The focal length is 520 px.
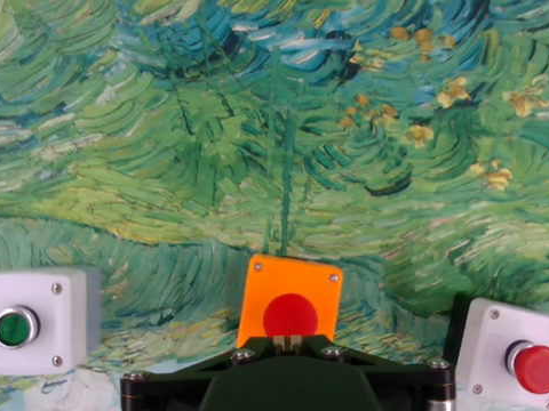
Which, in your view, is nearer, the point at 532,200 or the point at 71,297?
the point at 71,297

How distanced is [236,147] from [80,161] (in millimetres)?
134

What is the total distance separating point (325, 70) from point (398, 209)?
0.139 m

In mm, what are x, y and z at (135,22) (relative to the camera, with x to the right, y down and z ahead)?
(-120, -159, 455)

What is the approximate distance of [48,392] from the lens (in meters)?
0.452

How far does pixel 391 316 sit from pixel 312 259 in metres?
0.087

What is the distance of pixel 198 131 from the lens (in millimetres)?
454

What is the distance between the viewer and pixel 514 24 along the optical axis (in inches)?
17.99

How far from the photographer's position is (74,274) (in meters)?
0.399

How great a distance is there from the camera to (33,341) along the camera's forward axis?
38.1 cm

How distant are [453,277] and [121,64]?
346 mm

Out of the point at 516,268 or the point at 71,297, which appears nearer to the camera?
the point at 71,297

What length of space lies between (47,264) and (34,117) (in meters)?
0.127

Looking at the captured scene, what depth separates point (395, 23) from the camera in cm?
45.6

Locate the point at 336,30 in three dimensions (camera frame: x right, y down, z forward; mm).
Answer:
(55, -154, 456)

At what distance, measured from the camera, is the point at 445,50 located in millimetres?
457

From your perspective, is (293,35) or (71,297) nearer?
(71,297)

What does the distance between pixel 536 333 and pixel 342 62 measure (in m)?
0.273

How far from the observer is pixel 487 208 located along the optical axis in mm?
456

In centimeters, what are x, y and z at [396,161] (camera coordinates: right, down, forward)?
(10.8, -3.9, 45.6)

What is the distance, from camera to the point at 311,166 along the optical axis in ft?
1.493
